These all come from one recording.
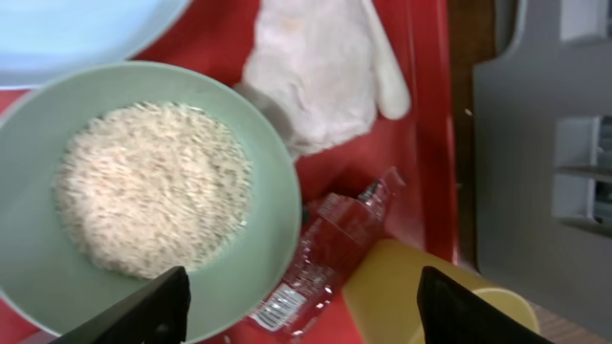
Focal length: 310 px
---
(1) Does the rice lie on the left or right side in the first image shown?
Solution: left
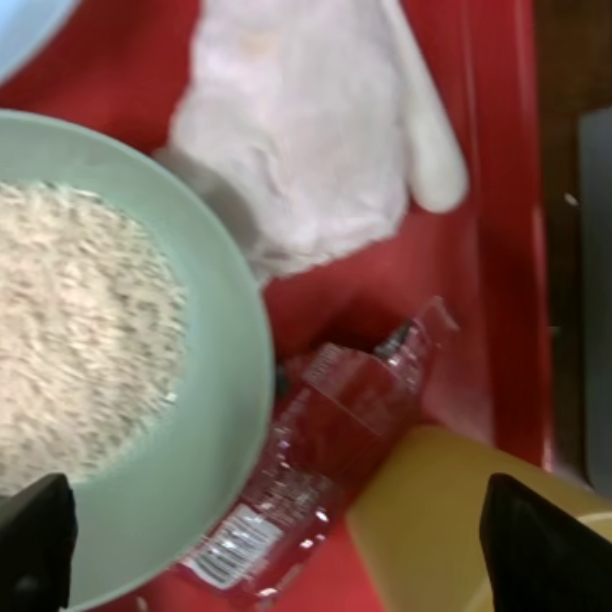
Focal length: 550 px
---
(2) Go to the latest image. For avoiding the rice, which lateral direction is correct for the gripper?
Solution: right
